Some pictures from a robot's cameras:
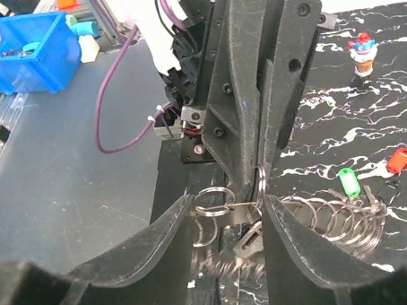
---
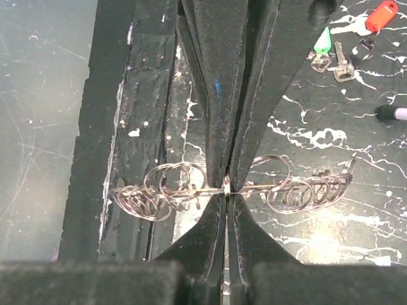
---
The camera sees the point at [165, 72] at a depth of 484 millimetres.
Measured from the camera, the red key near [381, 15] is 429 millimetres away.
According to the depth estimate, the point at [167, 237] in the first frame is 95 millimetres from the camera.
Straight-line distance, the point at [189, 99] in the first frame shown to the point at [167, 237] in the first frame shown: 464 millimetres.
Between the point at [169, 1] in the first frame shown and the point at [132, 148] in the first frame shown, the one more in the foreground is the point at [169, 1] in the first frame shown.
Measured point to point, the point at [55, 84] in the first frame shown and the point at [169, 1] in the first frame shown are 569 millimetres apart.
